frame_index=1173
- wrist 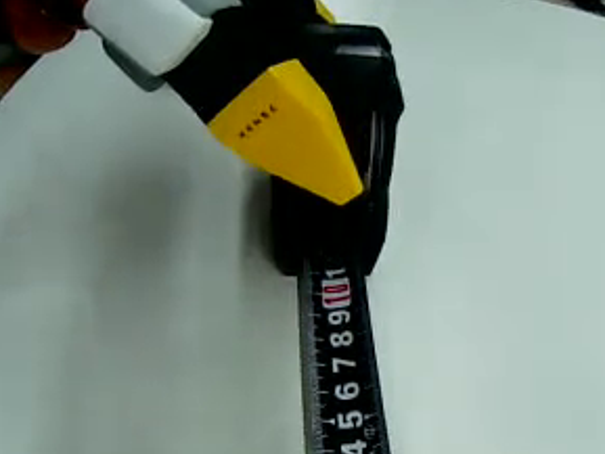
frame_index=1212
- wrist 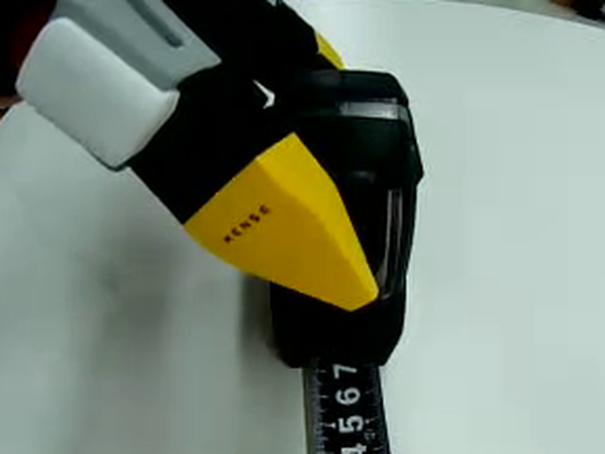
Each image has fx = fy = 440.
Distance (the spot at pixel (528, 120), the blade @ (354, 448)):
26.1 centimetres
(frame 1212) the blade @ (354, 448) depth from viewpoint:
11.4 centimetres
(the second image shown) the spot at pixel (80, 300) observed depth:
18.6 centimetres
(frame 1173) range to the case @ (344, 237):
16.2 centimetres
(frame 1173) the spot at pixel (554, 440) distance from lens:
12.3 centimetres
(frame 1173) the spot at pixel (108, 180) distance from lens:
23.7 centimetres
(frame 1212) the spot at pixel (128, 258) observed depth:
20.2 centimetres
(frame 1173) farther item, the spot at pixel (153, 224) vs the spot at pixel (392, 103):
the spot at pixel (153, 224)
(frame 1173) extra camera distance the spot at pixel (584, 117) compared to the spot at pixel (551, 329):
12.3 centimetres
